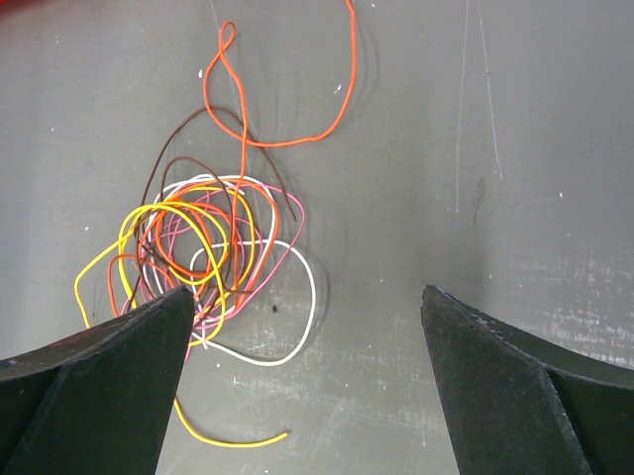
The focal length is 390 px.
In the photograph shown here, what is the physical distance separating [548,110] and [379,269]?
0.120 metres

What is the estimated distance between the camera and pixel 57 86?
13.90 inches

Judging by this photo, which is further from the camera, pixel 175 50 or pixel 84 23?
pixel 84 23

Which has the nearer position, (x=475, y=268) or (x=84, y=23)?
(x=475, y=268)

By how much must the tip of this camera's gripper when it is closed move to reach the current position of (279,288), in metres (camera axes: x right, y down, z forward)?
(-0.020, 0.010, 0.100)

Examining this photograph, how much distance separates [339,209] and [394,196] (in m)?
0.034

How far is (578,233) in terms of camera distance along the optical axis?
18.7cm

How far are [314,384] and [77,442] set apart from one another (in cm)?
17.3

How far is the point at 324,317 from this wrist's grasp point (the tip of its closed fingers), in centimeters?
9.1

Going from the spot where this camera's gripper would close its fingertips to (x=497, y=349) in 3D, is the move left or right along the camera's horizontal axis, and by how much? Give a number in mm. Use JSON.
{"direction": "right", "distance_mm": 45}

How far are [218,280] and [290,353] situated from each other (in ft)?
0.210

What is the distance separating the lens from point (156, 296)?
28.8 centimetres

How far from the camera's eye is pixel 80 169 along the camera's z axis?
1.093 feet

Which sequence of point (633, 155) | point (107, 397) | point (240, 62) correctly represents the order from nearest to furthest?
point (107, 397) → point (633, 155) → point (240, 62)

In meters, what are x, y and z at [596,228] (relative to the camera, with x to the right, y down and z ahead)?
(0.134, -0.006, 0.184)

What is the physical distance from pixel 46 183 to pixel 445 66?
34.9cm

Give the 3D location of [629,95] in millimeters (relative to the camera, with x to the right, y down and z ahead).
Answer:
(149, -69, 183)

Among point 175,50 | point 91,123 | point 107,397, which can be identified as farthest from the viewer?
point 91,123

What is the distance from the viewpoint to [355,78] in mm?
239

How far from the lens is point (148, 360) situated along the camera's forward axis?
0.106 metres

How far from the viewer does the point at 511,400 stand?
8.3cm

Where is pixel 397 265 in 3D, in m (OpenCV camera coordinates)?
(0.046, 0.014, 0.220)

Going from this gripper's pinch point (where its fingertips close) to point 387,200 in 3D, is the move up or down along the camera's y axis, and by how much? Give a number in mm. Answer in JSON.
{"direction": "up", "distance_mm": 44}

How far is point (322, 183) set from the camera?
242 millimetres

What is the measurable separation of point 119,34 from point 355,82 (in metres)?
0.224

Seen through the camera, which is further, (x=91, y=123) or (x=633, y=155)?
(x=91, y=123)

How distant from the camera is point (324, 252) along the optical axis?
0.238 meters
